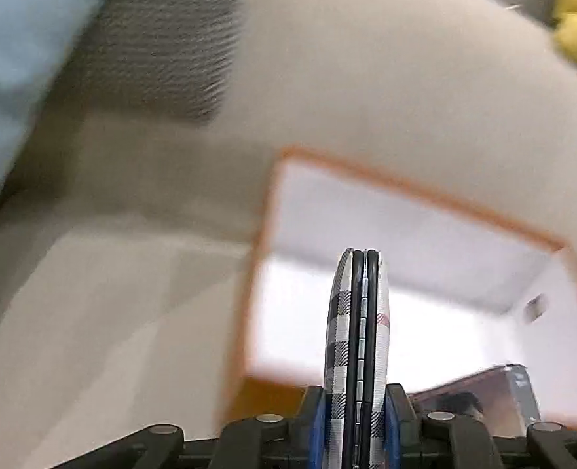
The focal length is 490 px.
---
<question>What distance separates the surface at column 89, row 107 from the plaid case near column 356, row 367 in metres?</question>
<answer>Approximately 0.387m</answer>
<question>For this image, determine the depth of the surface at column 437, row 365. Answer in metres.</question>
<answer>Approximately 0.396m</answer>
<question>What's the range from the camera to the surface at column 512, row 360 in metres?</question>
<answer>Approximately 0.436m</answer>
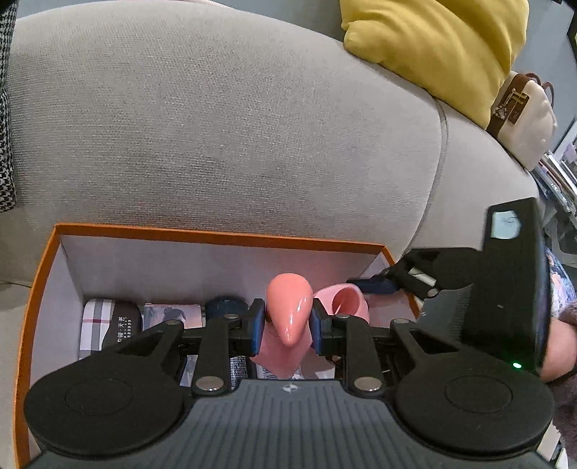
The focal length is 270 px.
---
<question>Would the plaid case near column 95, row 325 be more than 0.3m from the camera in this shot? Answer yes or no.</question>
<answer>No</answer>
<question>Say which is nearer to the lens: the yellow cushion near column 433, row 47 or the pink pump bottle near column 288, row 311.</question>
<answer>The pink pump bottle</answer>
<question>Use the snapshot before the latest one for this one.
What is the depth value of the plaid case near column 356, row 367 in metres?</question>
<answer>Approximately 0.123m</answer>
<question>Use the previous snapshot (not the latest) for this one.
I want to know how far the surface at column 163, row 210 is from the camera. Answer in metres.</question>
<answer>Approximately 0.468m</answer>
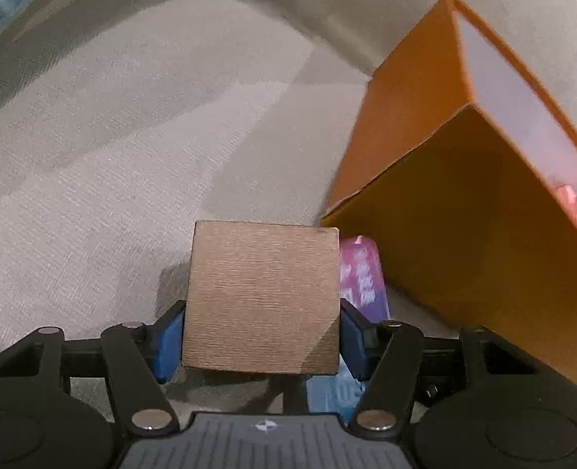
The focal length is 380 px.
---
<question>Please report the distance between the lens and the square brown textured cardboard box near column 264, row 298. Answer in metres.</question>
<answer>Approximately 0.129m</answer>
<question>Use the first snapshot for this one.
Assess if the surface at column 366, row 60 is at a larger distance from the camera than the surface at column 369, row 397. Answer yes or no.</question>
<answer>Yes</answer>
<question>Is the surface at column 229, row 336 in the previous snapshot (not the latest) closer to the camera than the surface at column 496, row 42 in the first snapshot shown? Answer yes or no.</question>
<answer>Yes</answer>
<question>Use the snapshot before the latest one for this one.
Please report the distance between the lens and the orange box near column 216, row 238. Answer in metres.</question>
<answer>Approximately 0.193m</answer>
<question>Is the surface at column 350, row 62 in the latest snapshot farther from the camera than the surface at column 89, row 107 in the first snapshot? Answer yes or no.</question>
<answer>No</answer>
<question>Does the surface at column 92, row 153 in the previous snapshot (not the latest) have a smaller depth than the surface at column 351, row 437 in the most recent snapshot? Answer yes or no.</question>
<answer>No</answer>
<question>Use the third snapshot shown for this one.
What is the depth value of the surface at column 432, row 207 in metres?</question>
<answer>Approximately 0.174m</answer>
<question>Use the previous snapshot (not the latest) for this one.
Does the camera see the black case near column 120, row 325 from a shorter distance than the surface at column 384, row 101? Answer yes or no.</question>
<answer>Yes</answer>
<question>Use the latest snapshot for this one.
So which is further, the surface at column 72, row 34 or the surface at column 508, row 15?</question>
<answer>The surface at column 508, row 15</answer>
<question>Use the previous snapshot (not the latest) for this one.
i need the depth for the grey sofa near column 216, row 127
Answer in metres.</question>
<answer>Approximately 0.220m</answer>
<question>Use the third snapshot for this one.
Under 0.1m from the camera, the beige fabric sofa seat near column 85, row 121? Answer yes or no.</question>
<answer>No</answer>
